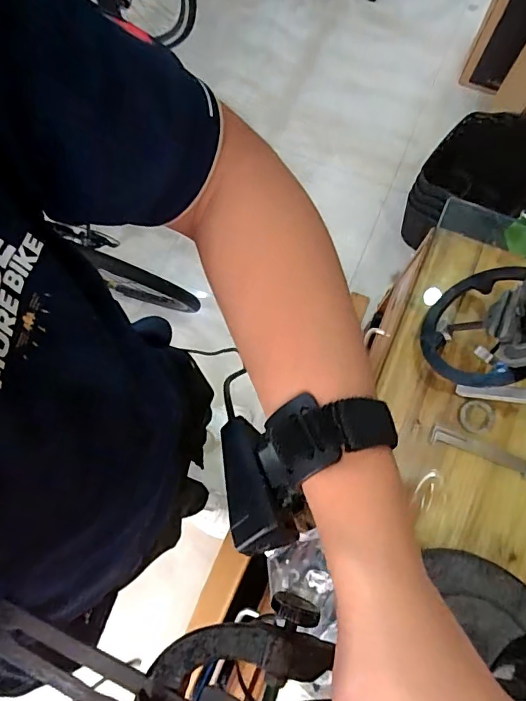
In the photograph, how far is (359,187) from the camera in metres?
1.822

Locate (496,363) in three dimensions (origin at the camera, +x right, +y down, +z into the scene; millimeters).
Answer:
(292, 16, 581)

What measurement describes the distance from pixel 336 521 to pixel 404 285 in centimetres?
66.8

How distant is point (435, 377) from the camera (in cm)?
64.7

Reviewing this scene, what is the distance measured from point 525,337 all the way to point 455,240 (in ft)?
0.800

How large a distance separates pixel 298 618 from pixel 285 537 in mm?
53

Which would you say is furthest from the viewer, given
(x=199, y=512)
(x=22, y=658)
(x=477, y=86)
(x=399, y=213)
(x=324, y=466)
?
(x=477, y=86)

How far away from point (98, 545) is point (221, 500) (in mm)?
1017

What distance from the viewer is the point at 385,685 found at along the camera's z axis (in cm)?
17.0

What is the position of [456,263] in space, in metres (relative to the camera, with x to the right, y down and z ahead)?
(0.289, -0.130, 0.694)

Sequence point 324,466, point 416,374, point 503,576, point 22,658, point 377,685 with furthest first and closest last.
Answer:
point 416,374 → point 503,576 → point 22,658 → point 324,466 → point 377,685

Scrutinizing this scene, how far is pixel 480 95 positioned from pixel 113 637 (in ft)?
7.159

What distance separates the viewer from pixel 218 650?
0.259m

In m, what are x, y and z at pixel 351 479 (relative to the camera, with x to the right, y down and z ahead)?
(0.038, 0.056, 0.199)

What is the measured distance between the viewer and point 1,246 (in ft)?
0.695

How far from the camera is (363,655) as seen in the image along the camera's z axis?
0.175 meters

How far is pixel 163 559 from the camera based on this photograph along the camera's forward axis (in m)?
1.342

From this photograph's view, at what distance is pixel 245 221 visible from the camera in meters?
0.268

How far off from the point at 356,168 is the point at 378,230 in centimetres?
32.7

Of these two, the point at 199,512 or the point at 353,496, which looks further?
the point at 199,512

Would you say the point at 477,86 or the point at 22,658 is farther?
the point at 477,86

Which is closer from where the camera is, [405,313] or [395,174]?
[405,313]

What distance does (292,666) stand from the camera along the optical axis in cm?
25.5
